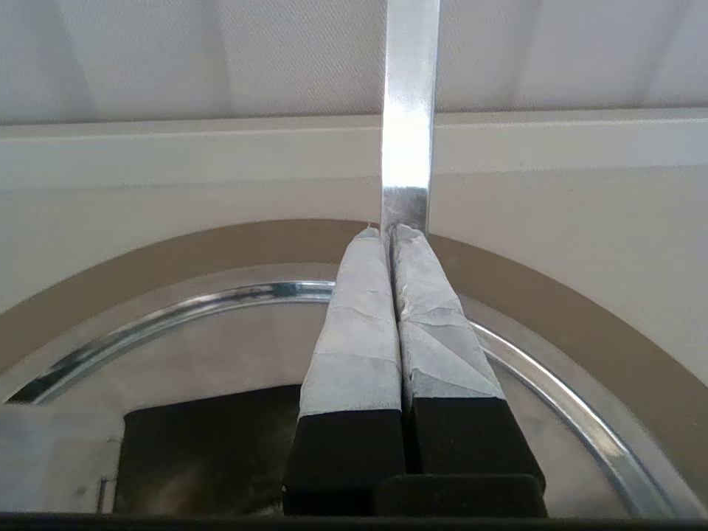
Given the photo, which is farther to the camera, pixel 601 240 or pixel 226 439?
pixel 601 240

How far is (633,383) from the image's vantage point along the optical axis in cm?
19.1

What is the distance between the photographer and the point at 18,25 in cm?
24.3

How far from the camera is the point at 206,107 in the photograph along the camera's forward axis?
269 mm

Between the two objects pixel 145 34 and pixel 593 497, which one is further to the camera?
pixel 145 34

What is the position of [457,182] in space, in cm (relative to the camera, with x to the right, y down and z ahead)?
(6.0, -4.8, 28.0)

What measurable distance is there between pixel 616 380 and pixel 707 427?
33 mm

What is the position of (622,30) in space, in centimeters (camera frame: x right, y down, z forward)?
(14.3, -12.5, 25.8)

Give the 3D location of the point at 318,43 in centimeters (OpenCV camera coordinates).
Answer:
(-1.8, -11.6, 25.1)

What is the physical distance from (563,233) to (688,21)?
0.133 m

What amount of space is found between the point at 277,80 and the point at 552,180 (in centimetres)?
16.7

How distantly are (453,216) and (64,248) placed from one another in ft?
0.662

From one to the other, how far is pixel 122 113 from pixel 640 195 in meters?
0.298

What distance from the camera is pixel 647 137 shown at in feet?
0.920

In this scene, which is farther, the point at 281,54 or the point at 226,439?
the point at 281,54

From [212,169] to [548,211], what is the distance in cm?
18.9

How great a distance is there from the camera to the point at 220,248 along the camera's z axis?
236mm

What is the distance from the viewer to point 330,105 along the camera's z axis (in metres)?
0.273

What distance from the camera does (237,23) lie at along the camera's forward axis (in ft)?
0.816

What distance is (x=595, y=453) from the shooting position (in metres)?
0.171

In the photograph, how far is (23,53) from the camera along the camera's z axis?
9.78 inches
